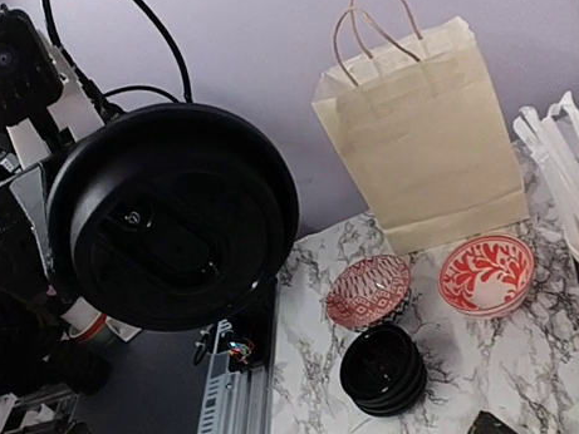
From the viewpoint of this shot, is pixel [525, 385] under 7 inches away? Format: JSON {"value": false}
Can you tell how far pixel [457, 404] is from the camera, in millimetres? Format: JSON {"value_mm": 402}
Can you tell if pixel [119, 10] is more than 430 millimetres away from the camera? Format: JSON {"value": true}
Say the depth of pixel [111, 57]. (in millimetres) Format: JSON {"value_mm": 678}
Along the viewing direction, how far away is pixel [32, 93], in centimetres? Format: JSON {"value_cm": 17.2}
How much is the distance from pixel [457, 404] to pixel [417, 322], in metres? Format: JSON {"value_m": 0.134}
